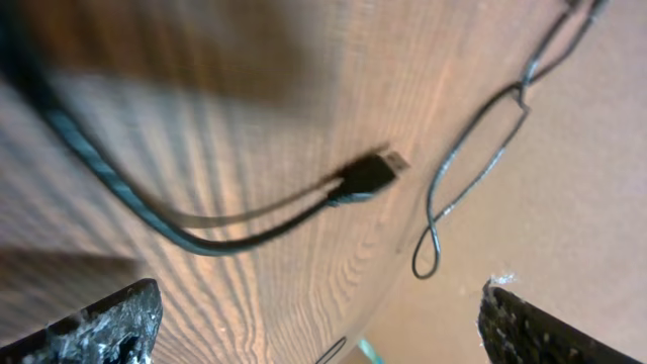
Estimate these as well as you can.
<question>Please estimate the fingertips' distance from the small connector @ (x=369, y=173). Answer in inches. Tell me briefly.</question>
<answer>The small connector @ (x=369, y=173) is located 2.9 inches from the end effector's fingertips.</answer>
